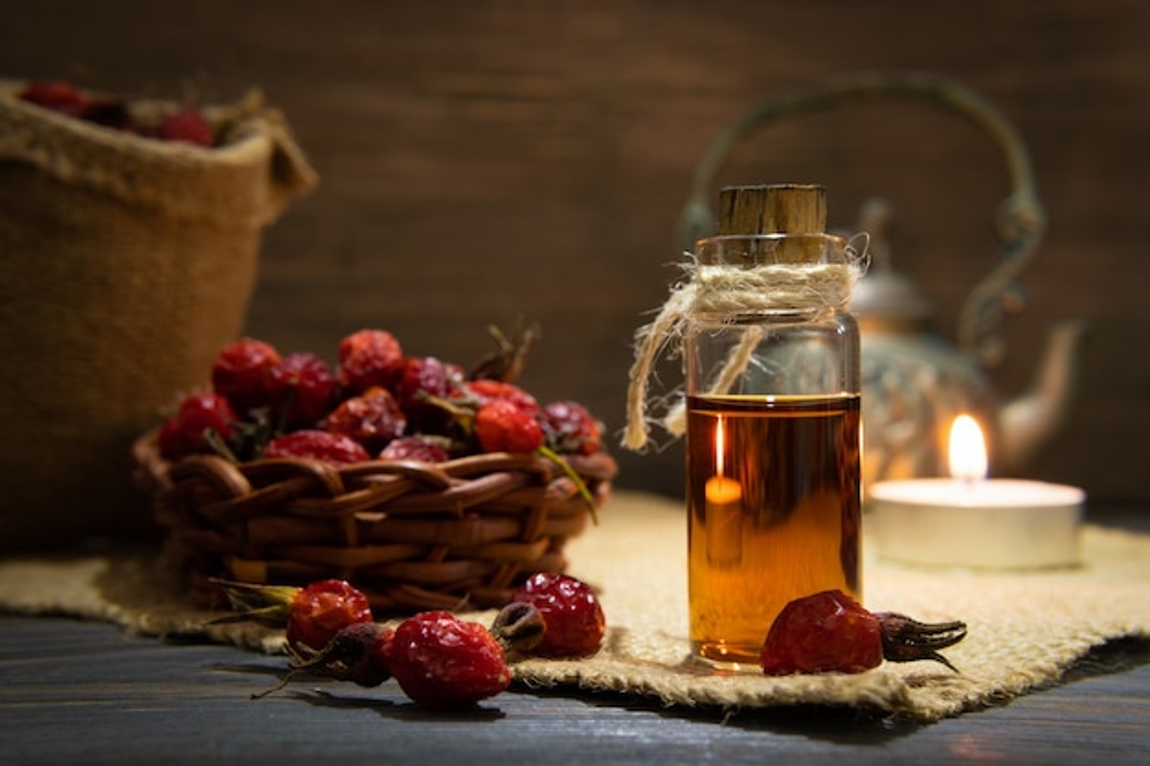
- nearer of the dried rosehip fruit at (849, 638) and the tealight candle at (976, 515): the dried rosehip fruit
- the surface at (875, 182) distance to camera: 59.6 cm
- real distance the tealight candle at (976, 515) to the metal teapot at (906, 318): 8.4 cm
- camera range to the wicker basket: 36.6 cm
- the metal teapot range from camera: 49.8 cm
